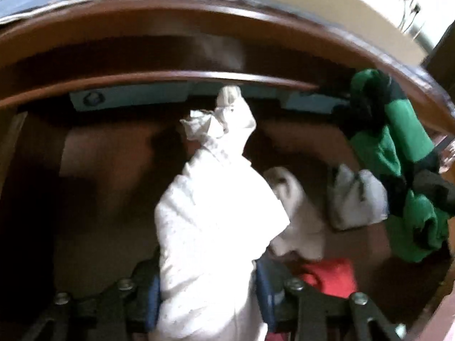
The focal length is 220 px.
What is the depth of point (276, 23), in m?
0.083
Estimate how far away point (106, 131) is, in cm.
20.8
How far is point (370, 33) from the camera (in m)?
0.170
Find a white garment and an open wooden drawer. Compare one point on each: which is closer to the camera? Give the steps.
White garment: pixel (214, 236), depth ≈ 9.1 cm
Open wooden drawer: pixel (38, 193), depth ≈ 12.9 cm
Depths: 9.1 < 12.9
Answer: white garment
